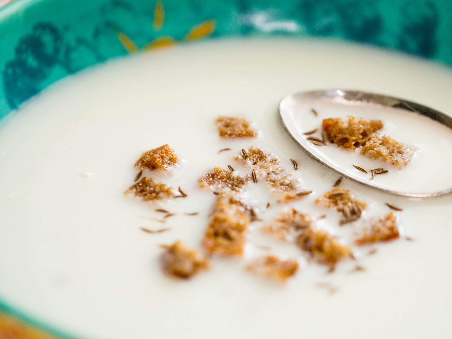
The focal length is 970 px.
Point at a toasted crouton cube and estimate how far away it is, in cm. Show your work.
Pixel: (226, 227)
Edge pixels: (221, 254), (232, 195)
Size in the image = sqrt((232 - 221)^2 + (254 - 195)^2) = 60 px
Actual size: about 1.5 cm
Distance = focal length * actual size / size in the image = 970 * 1.5 / 60 = 24.2 cm
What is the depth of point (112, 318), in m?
0.23
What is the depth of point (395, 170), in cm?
27.7
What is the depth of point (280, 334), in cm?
22.9
